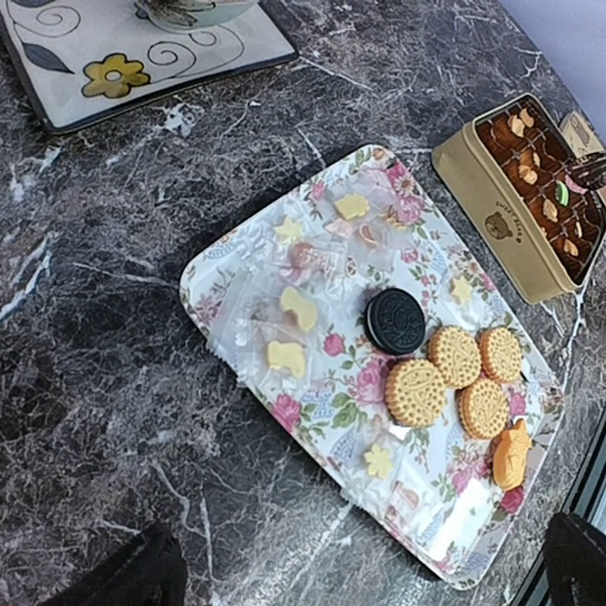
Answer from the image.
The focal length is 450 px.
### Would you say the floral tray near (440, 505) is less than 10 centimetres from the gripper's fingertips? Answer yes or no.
No

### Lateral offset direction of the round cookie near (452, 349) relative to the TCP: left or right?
Right

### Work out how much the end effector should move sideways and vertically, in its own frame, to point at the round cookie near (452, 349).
6.7 centimetres right / 6.9 centimetres down

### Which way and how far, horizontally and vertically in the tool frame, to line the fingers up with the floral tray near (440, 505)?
5.7 centimetres right / 15.9 centimetres down

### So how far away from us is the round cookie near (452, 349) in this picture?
About 32.4 centimetres

